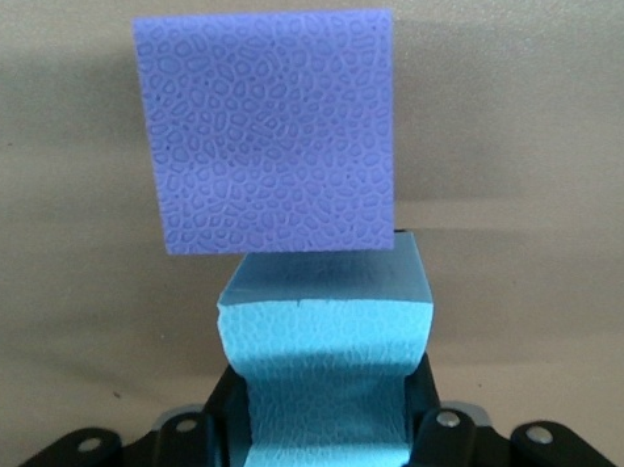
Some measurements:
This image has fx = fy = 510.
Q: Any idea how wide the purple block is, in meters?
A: About 0.058 m across.
